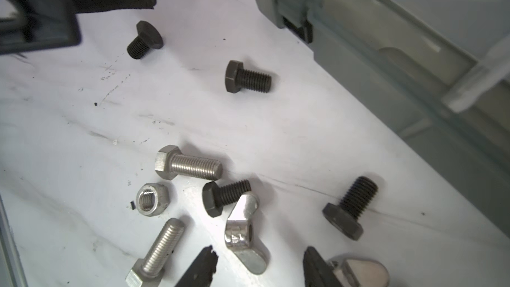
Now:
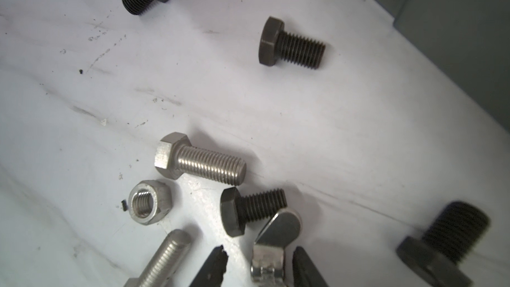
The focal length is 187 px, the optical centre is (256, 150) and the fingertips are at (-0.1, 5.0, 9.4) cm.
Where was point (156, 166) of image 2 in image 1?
[156, 170]
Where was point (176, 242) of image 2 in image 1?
[173, 226]
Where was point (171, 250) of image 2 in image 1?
[170, 232]
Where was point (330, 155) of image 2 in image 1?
[280, 152]
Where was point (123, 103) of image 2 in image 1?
[129, 126]
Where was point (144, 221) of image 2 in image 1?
[148, 213]
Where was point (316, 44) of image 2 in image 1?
[264, 76]
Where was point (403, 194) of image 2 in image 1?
[330, 176]
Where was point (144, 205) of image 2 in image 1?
[148, 201]
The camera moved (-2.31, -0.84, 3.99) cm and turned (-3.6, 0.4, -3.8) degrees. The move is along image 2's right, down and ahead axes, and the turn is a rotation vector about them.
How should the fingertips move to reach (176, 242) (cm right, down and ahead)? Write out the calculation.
In image 1: (173, 226)
Lens distortion: small
Without the rotation = (173, 226) rotated by (3.6, -0.4, 3.8) degrees = (169, 207)
Disparity in y = 207 − 242 = -35 px
Pixels from centre = 207 − 150 = 57 px
Depth = (focal length × move down − pixels from centre × move ahead) ÷ disparity = (187 × (-0.84) − 57 × 3.99) ÷ (-35) = (-157.08 − 227.43) ÷ (-35) = -384.51 ÷ (-35) = 11.0 cm
Right of the camera ≈ -4.7 cm
Down from the camera ≈ 5.1 cm
From the fingertips = (right, down, depth) − fingertips = (-4.7, 5.1, 11.0) − (-0.1, 5.0, 9.4) = (-4.6, 0.1, 1.6) cm
Between the fingers? maybe
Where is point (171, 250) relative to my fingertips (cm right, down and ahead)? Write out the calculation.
In image 1: (170, 232)
Lens distortion: small
Without the rotation = (170, 232) rotated by (3.6, -0.4, 3.8) degrees = (166, 213)
Disparity in y = 213 − 250 = -37 px
Pixels from centre = 213 − 150 = 63 px
Depth = (focal length × move down − pixels from centre × move ahead) ÷ disparity = (187 × (-0.84) − 63 × 3.99) ÷ (-37) = (-157.08 − 251.37) ÷ (-37) = -408.45 ÷ (-37) = 11.0 cm
Right of the camera ≈ -5.0 cm
Down from the camera ≈ 5.5 cm
From the fingertips = (right, down, depth) − fingertips = (-5.0, 5.5, 11.0) − (-0.1, 5.0, 9.4) = (-4.9, 0.5, 1.6) cm
Between the fingers? maybe
